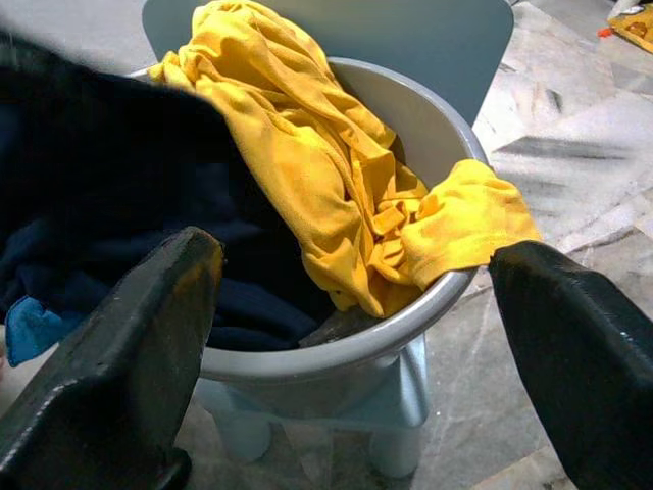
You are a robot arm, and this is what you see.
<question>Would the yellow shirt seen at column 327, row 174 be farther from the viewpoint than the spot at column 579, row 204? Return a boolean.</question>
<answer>false</answer>
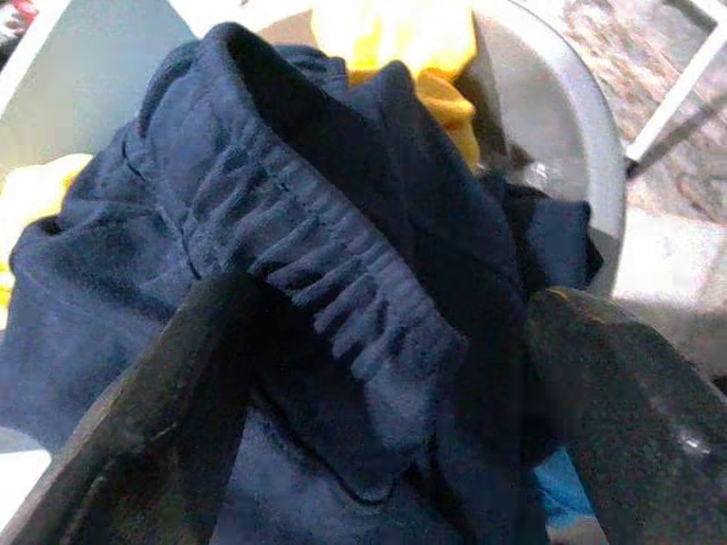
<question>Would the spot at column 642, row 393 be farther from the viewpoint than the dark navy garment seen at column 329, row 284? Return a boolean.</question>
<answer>false</answer>
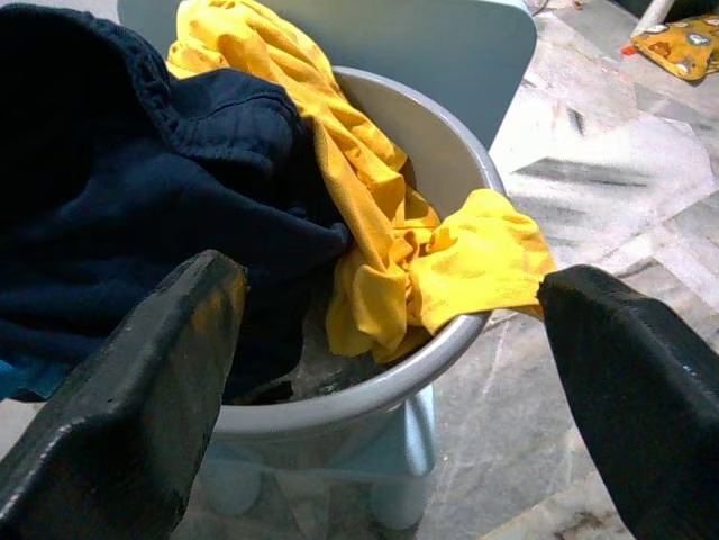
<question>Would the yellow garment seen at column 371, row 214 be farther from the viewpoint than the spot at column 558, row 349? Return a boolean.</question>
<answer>true</answer>
